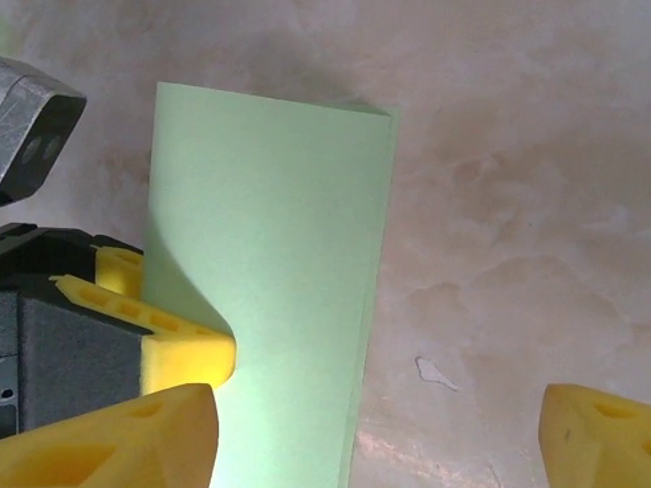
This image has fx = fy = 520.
Would the gripper still be short of the green paper sheet near (268,188) after advancing 0.07 metres in the direction it points?
Options: No | Yes
=> Yes
hmm, the green paper sheet near (268,188)... left of my hand or right?
Options: right | left
=> left
